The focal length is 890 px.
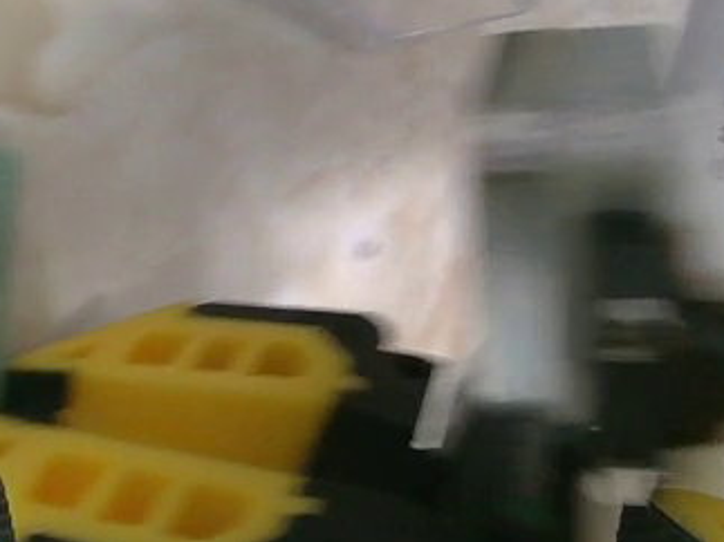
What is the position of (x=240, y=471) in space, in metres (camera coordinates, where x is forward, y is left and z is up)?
(0.130, 0.018, -0.029)

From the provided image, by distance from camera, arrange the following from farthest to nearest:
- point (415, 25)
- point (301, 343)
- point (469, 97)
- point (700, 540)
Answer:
point (469, 97), point (415, 25), point (301, 343), point (700, 540)

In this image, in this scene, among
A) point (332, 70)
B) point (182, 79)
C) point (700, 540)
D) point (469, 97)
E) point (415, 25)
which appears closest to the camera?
point (700, 540)

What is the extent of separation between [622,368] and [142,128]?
0.117 m

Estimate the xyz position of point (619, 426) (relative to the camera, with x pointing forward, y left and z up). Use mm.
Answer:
(93, -26, -16)

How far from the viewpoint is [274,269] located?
23.6cm

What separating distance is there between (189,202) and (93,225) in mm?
29

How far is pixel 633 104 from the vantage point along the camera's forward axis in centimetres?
9.4

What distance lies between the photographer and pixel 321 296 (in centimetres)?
26.4

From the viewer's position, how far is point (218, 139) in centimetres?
19.9

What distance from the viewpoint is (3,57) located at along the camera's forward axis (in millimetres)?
141

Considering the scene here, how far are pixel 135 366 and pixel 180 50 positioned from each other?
0.067 m

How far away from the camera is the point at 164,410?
0.150 m

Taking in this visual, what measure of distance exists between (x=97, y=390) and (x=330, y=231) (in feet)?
0.381

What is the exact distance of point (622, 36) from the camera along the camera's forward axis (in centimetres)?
11.3

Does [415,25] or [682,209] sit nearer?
[682,209]

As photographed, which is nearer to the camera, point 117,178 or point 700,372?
point 700,372

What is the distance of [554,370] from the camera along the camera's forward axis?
0.094 meters

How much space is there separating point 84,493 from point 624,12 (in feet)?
1.398

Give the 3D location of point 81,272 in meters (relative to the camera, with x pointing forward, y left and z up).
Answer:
(0.172, 0.056, 0.000)

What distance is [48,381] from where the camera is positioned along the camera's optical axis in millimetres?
153

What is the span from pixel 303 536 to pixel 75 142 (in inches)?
3.35
